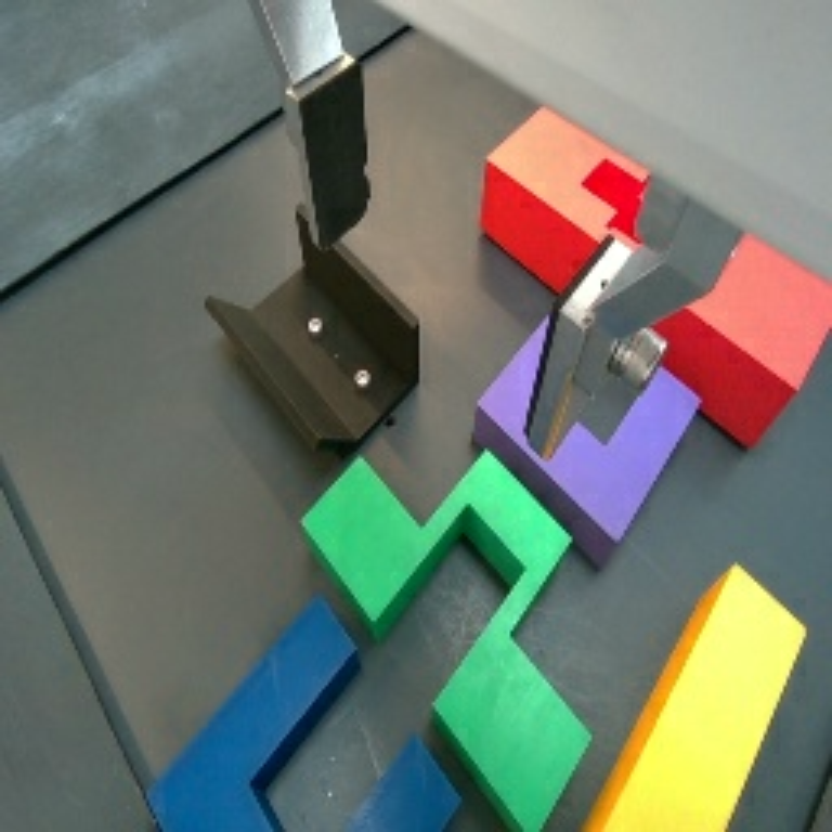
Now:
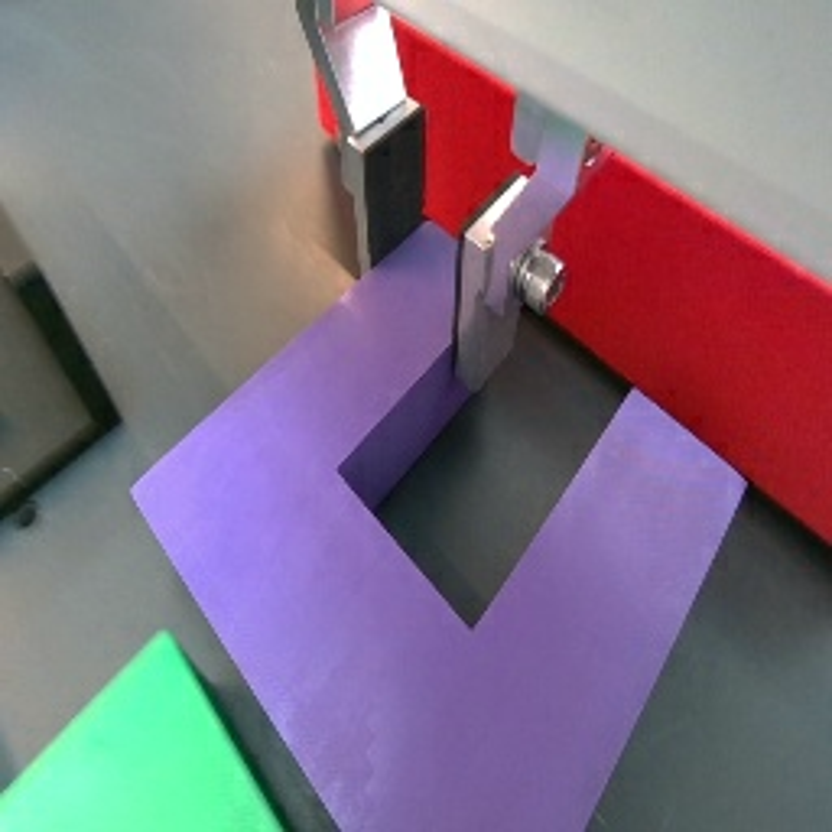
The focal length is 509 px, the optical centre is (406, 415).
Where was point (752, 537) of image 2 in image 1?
[699, 430]
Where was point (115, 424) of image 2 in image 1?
[417, 382]
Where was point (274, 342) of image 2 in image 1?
[478, 346]
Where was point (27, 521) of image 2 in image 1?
[390, 423]
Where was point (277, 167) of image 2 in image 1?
[459, 250]
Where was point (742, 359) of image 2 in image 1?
[692, 354]
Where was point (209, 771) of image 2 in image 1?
[512, 488]
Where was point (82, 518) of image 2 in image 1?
[413, 423]
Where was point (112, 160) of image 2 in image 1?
[370, 247]
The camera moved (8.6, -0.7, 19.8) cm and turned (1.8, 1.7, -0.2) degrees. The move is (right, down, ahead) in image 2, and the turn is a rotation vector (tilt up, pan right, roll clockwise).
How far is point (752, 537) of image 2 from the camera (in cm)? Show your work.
Same point in image 1: (699, 430)
Lens distortion: small, but non-square pixels can throw off triangulation
Estimated depth ≈ 14.5 cm
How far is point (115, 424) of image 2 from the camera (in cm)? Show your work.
Same point in image 1: (417, 382)
Lens distortion: small
Corrected for the turn = (417, 382) rotated by (-1.8, -1.7, 0.2) degrees = (402, 398)
Disparity in x = 402 − 115 = 287 px
Pixels from centre = 402 − 406 = -4 px
Depth = (focal length × move right − pixels from centre × move ahead) / disparity = (509 × 8.6 − (-4) × 19.8) / 287 = (4377.4 − (-79.2)) / 287 = 4456.6 / 287 = 15.5 cm
